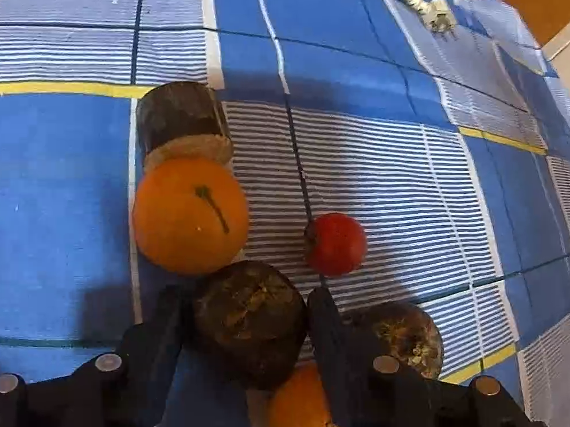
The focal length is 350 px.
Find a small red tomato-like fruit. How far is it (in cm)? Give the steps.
Pixel: (335, 244)
Opposite edges: (336, 212), (336, 277)
Apparent span = 277 - 212 = 65 px
Physical span ≈ 2.6 cm
Distance = focal length × physical span / apparent span = 350 × 2.6 / 65 = 14.0 cm
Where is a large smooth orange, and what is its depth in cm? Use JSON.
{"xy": [191, 222], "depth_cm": 10.6}
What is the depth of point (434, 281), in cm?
16.1
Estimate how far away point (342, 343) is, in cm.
8.1
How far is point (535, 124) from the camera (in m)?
0.28
